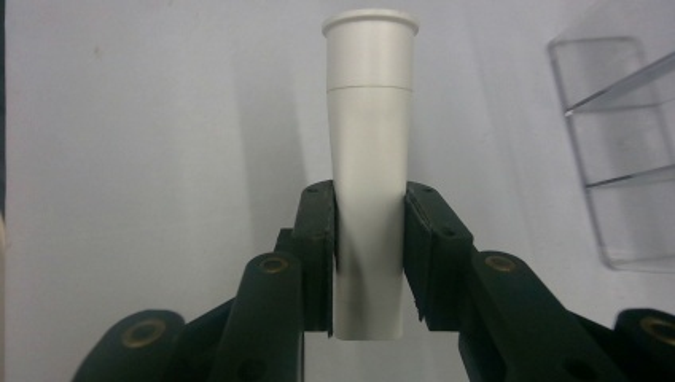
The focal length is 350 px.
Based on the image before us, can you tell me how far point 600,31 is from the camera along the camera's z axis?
0.20m

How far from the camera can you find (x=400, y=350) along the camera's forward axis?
0.15 metres

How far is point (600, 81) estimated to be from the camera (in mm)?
191

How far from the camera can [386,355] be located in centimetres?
15.2

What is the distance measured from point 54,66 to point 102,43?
0.076 ft

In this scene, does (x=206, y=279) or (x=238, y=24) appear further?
(x=238, y=24)

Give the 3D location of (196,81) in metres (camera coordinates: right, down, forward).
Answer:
(-0.068, -0.052, 0.167)

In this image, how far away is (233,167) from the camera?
16.1cm

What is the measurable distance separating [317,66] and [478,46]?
3.50 inches

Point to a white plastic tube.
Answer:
(370, 159)

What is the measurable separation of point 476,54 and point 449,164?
0.213 ft

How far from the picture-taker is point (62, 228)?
0.15 metres

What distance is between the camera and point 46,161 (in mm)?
153

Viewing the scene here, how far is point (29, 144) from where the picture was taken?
153 millimetres

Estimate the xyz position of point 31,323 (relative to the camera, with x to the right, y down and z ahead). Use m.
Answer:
(-0.125, 0.055, 0.140)

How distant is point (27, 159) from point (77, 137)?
0.86 inches

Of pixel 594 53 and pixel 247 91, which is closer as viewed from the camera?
pixel 247 91
